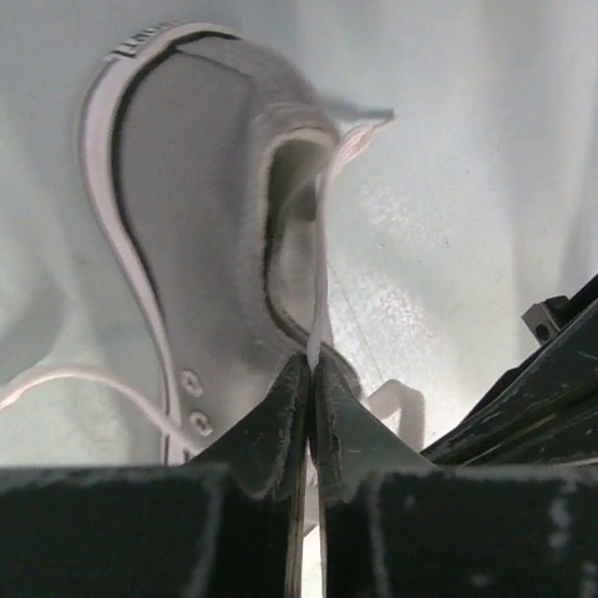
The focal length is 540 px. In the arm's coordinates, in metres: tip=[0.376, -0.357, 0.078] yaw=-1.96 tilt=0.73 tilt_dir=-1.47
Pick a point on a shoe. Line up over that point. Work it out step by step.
Shoe: at (214, 148)
Spot straight below the gripper: (198, 273)
Gap right in the image ≈ -0.019 m (measured parallel to the ground, though from here the point appears right of the landing spot)
Gap up in the image ≈ 0.062 m
Image right, in the arm's axes = (cos(yaw), sin(yaw)) = (cos(-1.96), sin(-1.96)) = (-0.379, -0.925)
Image up, in the arm's axes = (-sin(yaw), cos(yaw)) = (0.925, -0.379)
Move = gap right · image right + gap up · image up = -0.019 · (-0.379, -0.925) + 0.062 · (0.925, -0.379) = (0.065, -0.006) m
Goal = tip + move = (0.376, -0.357) + (0.065, -0.006) = (0.441, -0.363) m
Length of the move = √(0.065² + (-0.006)²) = 0.065 m
Already lined up (within 0.02 m)? 0.065 ≥ 0.02, so no
